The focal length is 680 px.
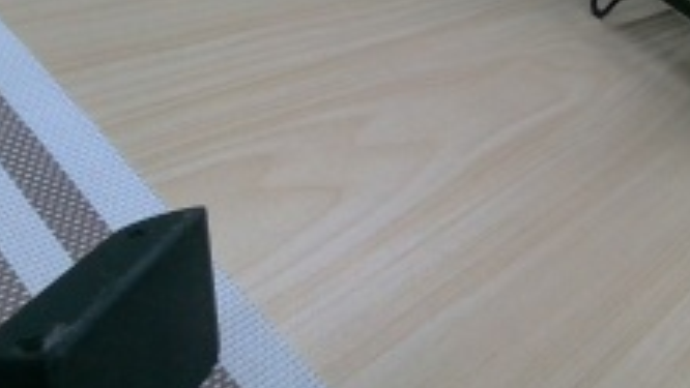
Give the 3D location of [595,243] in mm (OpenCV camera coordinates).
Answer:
(77, 15, 199)

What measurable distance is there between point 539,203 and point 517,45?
3.81 inches

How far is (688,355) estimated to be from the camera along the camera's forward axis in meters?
0.17

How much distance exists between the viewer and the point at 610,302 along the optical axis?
0.602 feet

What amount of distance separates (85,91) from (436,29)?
13.5cm

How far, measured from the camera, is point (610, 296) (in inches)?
7.28

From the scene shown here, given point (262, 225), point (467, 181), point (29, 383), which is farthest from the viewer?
point (467, 181)

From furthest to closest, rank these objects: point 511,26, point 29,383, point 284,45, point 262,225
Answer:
point 511,26, point 284,45, point 262,225, point 29,383

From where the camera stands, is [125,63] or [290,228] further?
[125,63]

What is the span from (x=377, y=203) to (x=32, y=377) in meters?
0.14

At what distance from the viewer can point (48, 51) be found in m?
0.22

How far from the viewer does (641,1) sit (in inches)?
13.23

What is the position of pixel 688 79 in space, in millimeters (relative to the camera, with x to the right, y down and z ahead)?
(155, -52, 287)

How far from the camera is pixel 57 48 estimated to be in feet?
0.73

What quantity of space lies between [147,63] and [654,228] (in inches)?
6.77

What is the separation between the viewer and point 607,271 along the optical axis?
19.2 centimetres

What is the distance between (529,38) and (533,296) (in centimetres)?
14.3

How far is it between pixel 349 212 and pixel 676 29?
0.23 meters

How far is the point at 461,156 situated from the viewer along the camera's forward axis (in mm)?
218

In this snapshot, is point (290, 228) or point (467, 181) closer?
point (290, 228)

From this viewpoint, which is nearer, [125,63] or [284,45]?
[125,63]

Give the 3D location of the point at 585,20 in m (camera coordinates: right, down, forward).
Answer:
(0.114, -0.083, 0.308)

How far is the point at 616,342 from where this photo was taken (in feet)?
0.57
